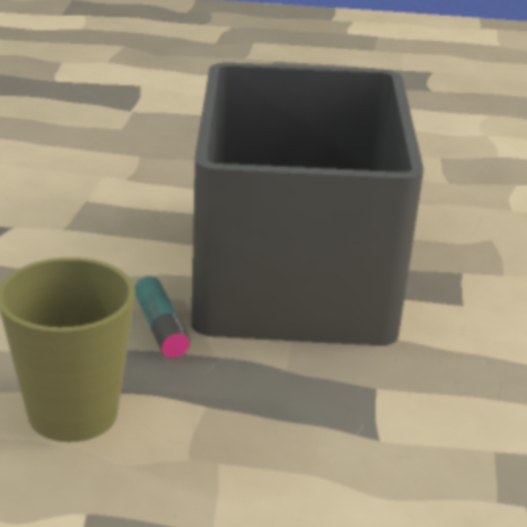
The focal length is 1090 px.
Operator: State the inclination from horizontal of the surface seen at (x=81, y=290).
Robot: About 82°.
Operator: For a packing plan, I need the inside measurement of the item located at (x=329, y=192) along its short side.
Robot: About 4 in.
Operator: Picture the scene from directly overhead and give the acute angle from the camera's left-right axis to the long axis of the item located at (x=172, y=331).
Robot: About 70°.
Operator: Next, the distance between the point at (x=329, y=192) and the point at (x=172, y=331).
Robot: About 5 in.
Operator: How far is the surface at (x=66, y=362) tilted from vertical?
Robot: About 8°.
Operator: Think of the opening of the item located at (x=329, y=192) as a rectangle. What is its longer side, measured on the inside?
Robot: About 6 in.
